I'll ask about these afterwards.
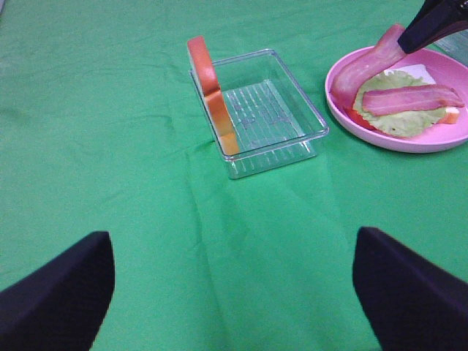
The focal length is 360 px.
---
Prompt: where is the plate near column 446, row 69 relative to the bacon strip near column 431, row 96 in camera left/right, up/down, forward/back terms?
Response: Right by 0.055 meters / up by 0.050 meters / forward by 0.062 meters.

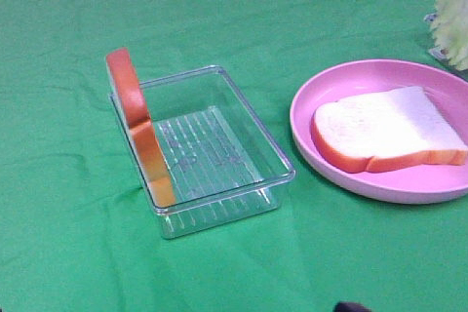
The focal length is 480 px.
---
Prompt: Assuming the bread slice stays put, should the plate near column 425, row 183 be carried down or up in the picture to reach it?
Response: Up.

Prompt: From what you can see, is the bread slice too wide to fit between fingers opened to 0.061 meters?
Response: Yes.

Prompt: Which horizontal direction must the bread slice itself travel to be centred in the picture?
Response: Left.

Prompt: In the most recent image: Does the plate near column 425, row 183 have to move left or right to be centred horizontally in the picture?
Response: Left.

